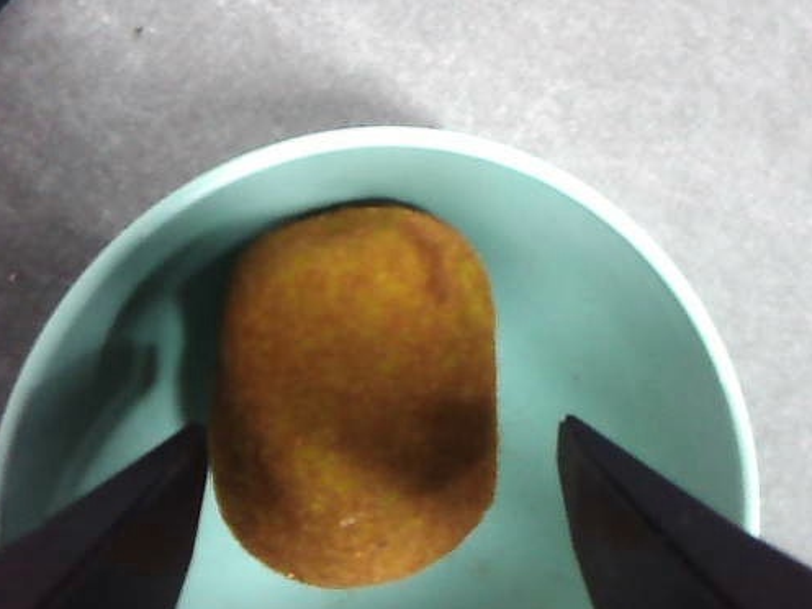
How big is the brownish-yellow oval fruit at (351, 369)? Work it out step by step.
Actual size: about 6.4 cm
Edge pixels: (347, 206), (357, 584)
Apparent size = sqrt((357 - 347)^2 + (584 - 206)^2) = 378 px
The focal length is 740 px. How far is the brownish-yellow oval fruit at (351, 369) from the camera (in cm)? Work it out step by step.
Distance = focal length * actual size / apparent size = 740 * 6.4 / 378 = 12.5 cm
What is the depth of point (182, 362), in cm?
15.0
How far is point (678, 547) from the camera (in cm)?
8.2
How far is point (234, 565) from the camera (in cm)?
15.8
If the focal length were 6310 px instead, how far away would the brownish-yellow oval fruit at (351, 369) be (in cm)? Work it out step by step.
Distance = focal length * actual size / apparent size = 6310 * 6.4 / 378 = 106.8 cm
